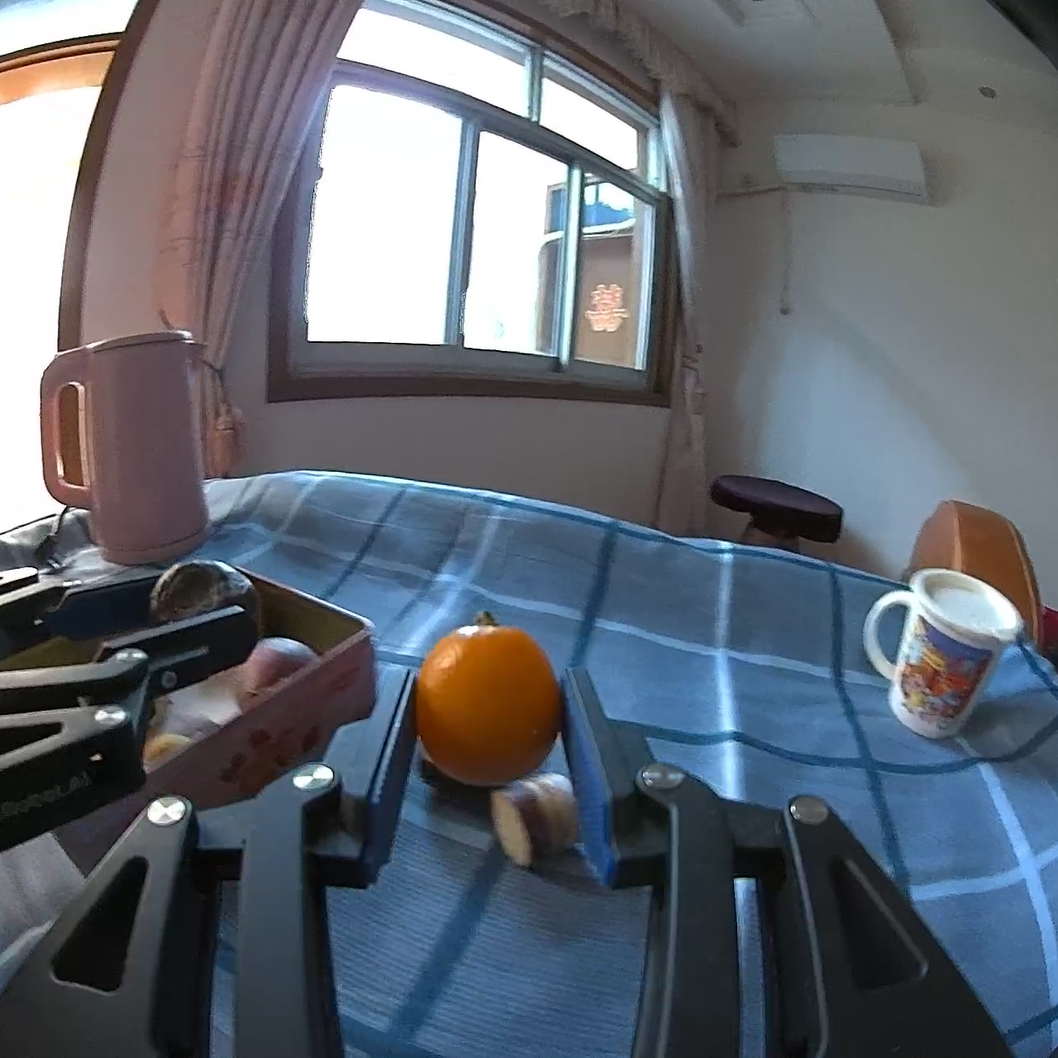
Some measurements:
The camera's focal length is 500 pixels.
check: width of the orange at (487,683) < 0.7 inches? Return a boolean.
False

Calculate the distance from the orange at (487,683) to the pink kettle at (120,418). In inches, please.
Approx. 18.7 inches.

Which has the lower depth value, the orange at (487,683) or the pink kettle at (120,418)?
The orange.

